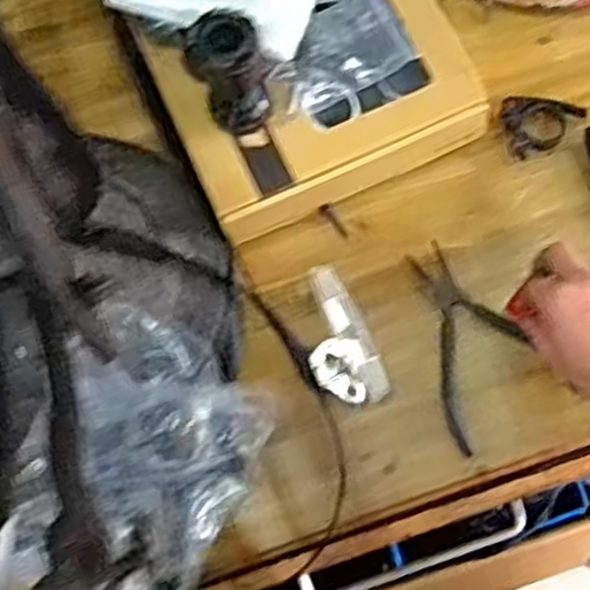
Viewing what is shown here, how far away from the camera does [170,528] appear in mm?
616

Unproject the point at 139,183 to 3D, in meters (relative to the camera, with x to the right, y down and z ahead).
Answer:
(-0.116, -0.085, 0.676)

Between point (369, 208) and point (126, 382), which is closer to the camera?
point (126, 382)

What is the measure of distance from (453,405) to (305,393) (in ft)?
0.37

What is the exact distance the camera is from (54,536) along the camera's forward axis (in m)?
0.30

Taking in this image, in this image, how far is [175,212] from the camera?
0.67 m

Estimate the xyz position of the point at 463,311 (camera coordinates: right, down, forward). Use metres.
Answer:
(0.131, 0.013, 0.652)

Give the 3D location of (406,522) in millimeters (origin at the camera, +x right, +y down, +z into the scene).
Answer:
(88, 177, 652)

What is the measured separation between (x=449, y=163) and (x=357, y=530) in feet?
0.97

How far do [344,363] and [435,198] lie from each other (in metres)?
0.15

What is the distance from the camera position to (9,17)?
2.553 feet

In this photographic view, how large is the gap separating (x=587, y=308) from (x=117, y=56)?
0.47m

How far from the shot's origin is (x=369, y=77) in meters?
0.65

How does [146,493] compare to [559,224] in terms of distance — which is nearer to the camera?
[146,493]

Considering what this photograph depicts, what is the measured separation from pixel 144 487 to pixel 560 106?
0.44 m

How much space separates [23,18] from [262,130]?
266 millimetres

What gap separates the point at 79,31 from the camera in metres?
0.78

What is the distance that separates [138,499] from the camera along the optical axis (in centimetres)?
60.7

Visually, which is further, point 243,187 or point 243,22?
point 243,187

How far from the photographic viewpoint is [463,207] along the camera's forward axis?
68.1 centimetres

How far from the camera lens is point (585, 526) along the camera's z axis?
831mm
